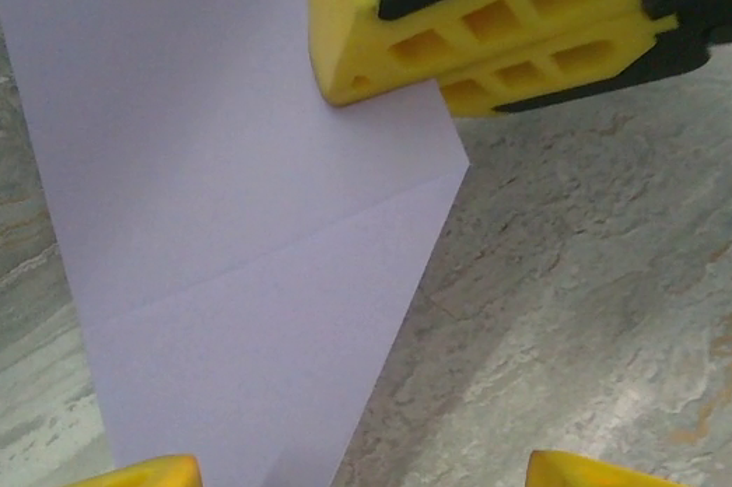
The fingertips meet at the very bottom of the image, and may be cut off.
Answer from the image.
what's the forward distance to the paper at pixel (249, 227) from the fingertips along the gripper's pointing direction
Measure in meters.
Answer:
0.045m
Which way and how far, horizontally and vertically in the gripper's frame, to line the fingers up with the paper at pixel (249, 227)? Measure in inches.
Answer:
Left 1.0in, then up 1.2in
